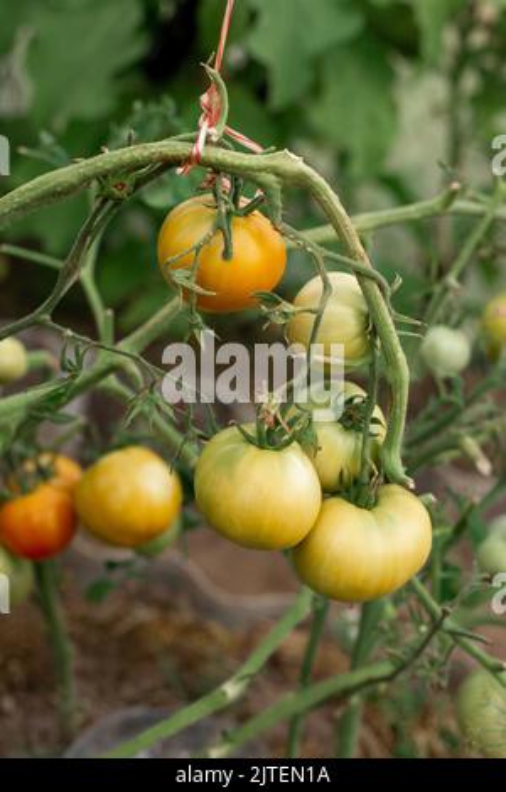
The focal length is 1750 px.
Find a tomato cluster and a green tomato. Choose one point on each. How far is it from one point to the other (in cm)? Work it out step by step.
Tomato cluster: pixel (297, 469), depth ~ 93.8 cm
Green tomato: pixel (257, 491), depth ~ 93.2 cm
Gap across the image ~ 2.5 cm
Depth gap = 93.8 - 93.2 = 0.6 cm
Straight-line distance = sqrt(gap across the image**2 + depth gap**2) = sqrt(2.5**2 + 0.6**2) = 2.6 cm
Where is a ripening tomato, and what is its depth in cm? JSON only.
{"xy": [365, 546], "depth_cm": 95.4}
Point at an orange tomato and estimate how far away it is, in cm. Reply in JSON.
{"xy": [211, 263], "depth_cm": 92.0}
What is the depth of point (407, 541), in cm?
96.2
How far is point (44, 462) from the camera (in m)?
1.38
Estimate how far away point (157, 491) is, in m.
1.27
